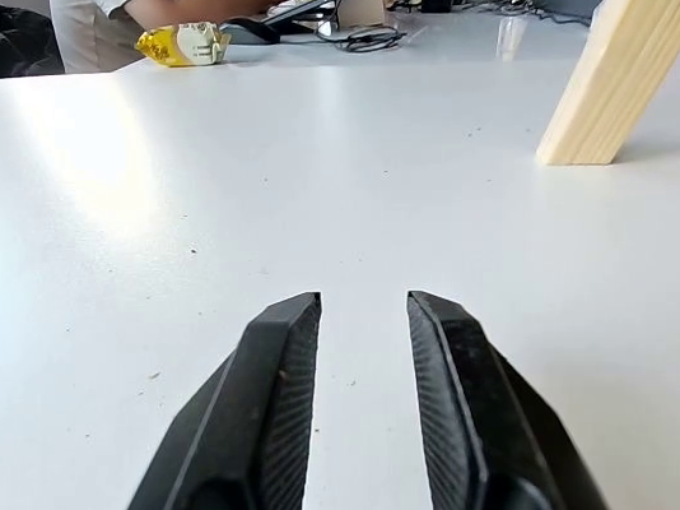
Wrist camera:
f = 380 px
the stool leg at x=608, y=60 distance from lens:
17.7 centimetres
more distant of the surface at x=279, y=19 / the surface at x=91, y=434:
The surface at x=279, y=19
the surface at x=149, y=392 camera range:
11.7 centimetres
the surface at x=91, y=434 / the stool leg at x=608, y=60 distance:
24.6 centimetres
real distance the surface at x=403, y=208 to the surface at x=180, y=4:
78.2 centimetres
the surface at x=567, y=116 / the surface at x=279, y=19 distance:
62.1 centimetres
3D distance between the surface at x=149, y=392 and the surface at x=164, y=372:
0.7 centimetres
